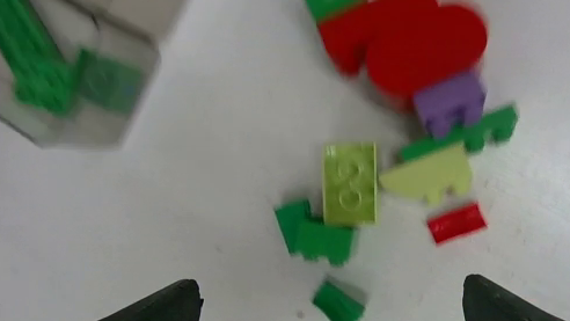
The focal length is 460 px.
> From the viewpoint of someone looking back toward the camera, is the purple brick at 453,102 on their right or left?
left
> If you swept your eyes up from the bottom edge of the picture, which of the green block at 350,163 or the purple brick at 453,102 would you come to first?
the green block
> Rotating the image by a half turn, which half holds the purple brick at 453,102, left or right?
left
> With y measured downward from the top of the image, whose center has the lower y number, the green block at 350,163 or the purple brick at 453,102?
the purple brick
